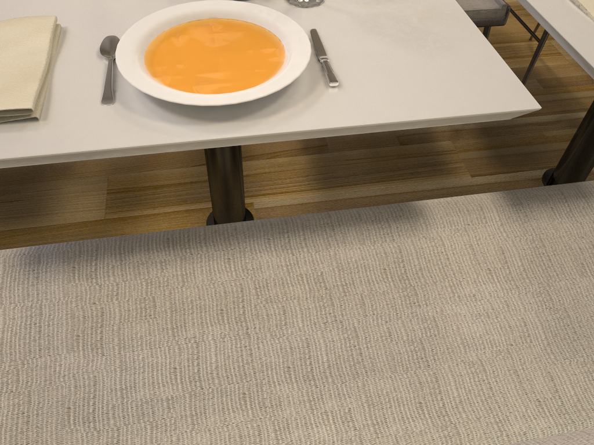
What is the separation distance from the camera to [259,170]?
1.79m

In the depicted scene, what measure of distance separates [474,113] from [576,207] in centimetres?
38

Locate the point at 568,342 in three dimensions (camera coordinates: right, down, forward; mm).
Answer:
(469, 244, 886)

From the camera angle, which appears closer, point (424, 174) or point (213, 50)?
point (213, 50)

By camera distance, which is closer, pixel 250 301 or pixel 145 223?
pixel 250 301

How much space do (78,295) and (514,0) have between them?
105 inches

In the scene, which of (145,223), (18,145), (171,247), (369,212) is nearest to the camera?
(18,145)

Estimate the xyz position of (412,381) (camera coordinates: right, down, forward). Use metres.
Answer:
(0.19, 0.29, 0.84)

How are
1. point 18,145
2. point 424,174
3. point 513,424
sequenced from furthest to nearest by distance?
point 424,174 → point 513,424 → point 18,145

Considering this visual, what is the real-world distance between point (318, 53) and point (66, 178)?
1.18 m

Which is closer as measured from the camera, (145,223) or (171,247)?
(171,247)

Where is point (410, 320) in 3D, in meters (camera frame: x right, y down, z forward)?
(0.20, 0.21, 0.88)

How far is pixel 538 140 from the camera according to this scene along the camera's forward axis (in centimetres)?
195

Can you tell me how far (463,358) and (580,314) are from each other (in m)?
0.24

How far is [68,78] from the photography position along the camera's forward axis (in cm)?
84

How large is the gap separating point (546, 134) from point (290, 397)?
1615 millimetres

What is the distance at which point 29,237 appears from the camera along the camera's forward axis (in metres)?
1.56

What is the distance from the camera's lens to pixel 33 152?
0.72 metres

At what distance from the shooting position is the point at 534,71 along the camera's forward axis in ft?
7.42

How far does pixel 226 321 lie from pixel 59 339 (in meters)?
0.27

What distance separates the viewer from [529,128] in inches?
78.5

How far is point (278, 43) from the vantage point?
0.89m

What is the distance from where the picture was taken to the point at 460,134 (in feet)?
6.41
